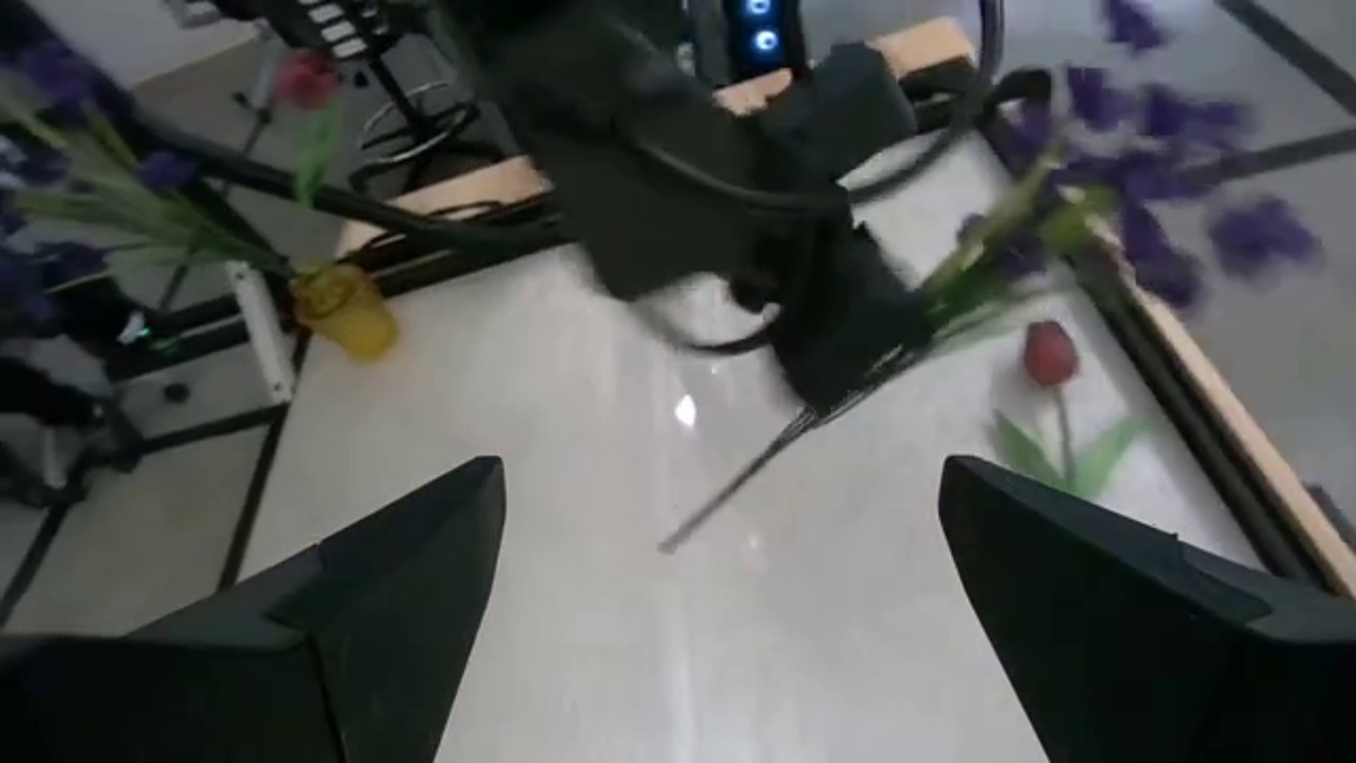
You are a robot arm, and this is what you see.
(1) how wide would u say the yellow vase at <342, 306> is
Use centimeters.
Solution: 7.3
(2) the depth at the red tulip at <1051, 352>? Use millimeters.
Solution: 459
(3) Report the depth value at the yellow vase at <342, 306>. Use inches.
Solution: 26.7
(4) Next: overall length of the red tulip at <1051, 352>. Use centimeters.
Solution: 4.5
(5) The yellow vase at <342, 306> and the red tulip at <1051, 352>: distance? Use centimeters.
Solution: 62.3
